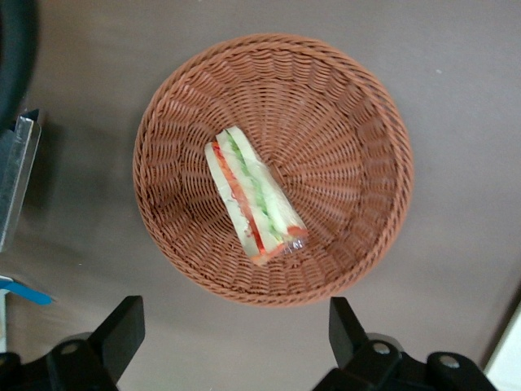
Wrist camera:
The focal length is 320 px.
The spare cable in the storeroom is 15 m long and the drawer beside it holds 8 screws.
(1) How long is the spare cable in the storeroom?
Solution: 15 m
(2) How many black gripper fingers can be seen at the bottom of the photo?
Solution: Two
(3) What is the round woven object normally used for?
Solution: Holding or carrying things
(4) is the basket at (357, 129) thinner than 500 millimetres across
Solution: Yes
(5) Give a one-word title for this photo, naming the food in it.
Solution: Sandwich
